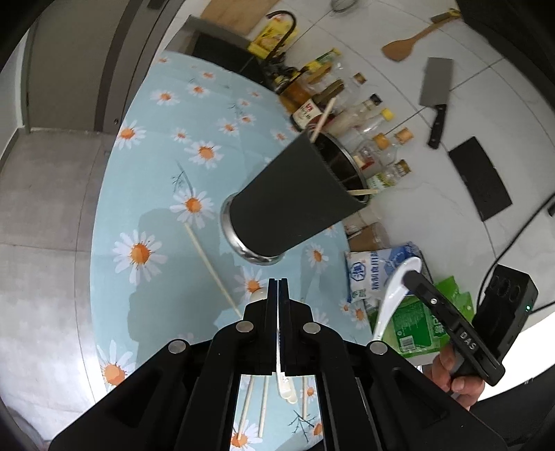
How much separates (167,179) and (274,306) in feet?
0.79

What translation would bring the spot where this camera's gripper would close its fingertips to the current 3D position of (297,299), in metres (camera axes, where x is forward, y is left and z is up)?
(0.182, -0.028, -0.068)

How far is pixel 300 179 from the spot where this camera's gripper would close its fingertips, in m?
0.11

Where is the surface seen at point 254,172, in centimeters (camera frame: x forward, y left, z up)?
(37.3, 4.4, 10.7)

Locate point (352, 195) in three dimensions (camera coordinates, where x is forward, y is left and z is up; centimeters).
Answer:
(19.2, -6.9, 3.5)

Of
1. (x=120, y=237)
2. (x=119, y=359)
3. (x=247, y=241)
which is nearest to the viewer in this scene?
(x=119, y=359)

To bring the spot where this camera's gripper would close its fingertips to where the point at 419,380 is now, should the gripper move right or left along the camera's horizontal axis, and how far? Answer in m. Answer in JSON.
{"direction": "right", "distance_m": 0.045}

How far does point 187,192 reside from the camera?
26.7 centimetres

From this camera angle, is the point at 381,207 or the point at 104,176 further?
the point at 381,207

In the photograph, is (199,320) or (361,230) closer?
(199,320)

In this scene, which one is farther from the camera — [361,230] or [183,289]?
[361,230]

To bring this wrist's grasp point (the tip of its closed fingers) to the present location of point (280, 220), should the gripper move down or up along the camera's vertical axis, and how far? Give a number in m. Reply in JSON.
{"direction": "up", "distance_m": 0.047}

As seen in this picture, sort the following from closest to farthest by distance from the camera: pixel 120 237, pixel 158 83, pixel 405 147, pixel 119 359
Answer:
pixel 119 359
pixel 120 237
pixel 158 83
pixel 405 147

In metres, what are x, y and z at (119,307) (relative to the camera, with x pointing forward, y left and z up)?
(0.159, 0.156, -0.074)

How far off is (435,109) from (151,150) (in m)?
0.60

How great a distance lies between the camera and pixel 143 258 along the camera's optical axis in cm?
19.6

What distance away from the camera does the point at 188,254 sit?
235 millimetres

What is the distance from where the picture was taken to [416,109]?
0.40 meters

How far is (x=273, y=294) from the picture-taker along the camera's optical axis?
0.10 meters

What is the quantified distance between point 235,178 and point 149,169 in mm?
141

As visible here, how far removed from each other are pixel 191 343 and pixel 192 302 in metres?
0.05

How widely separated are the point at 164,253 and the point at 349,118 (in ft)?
1.72

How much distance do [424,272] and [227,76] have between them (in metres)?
0.71

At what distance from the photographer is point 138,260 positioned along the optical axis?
0.627 ft

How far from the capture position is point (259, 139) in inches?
17.00

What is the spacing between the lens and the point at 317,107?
1.699 feet

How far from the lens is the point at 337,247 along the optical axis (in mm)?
444
